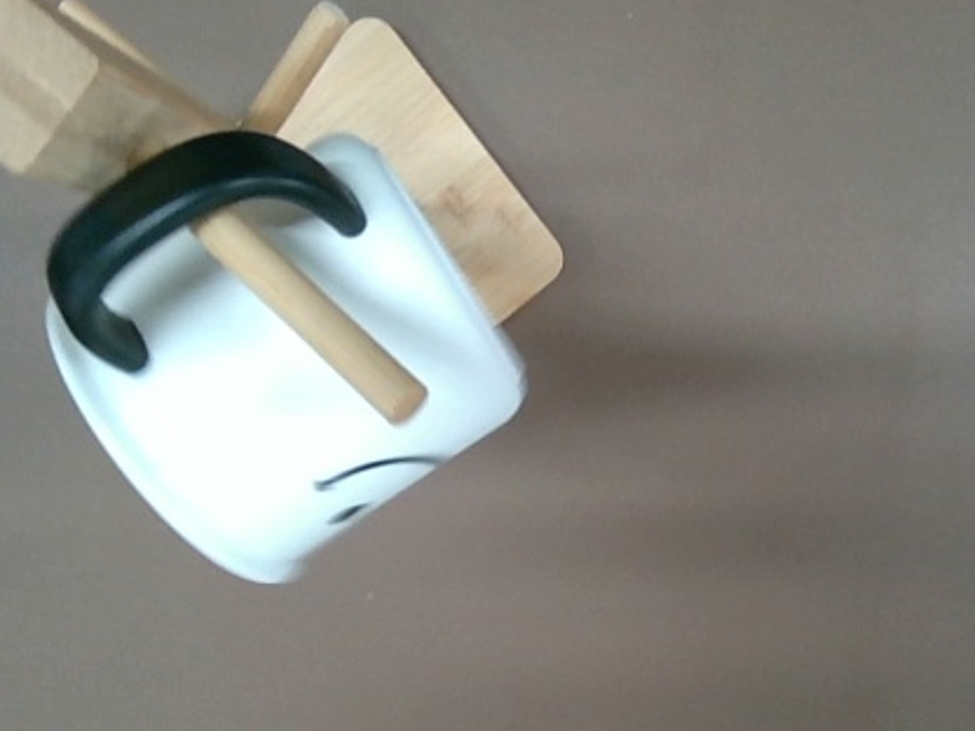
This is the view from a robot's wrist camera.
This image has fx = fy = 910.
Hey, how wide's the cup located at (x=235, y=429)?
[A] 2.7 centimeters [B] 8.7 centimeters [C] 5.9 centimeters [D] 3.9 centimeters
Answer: [B] 8.7 centimeters
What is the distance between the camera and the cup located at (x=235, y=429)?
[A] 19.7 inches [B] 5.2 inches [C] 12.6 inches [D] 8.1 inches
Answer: [D] 8.1 inches
